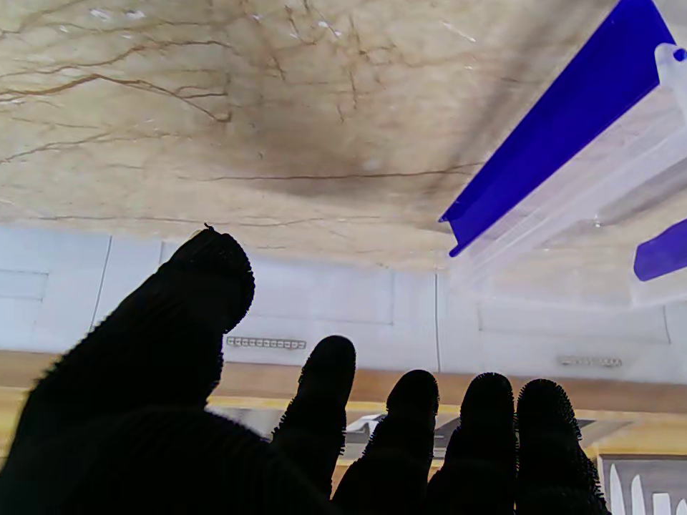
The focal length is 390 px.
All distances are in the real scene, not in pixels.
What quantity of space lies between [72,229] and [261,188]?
0.785 feet

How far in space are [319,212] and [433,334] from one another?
20.3 centimetres

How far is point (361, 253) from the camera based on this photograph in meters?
0.39

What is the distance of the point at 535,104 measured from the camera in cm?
18.2

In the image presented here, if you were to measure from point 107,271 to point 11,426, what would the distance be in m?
0.15

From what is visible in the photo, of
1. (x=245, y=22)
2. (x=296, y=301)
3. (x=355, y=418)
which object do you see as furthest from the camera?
(x=296, y=301)

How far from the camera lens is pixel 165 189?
30.0 cm

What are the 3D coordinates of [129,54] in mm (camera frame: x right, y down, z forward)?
(-94, -89, 181)

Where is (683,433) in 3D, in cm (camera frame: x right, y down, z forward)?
(37.8, 19.6, 39.7)

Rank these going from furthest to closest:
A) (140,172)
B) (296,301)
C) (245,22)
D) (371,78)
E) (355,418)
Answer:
(296,301), (355,418), (140,172), (371,78), (245,22)

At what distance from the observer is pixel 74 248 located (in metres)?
0.41

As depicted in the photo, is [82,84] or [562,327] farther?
[562,327]

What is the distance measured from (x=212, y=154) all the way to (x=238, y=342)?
214 millimetres

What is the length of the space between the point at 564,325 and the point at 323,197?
0.34m

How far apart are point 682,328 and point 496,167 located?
1.431 feet

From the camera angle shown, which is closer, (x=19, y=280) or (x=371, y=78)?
(x=371, y=78)

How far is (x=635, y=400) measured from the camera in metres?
0.41

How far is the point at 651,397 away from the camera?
41.6 centimetres

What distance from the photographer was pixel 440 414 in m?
0.38

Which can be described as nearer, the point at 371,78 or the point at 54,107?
the point at 371,78

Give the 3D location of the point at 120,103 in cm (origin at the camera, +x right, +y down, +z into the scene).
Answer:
(-11.5, -8.0, 21.4)

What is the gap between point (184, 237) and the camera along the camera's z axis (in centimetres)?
39.7

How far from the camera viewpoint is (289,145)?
0.23 metres
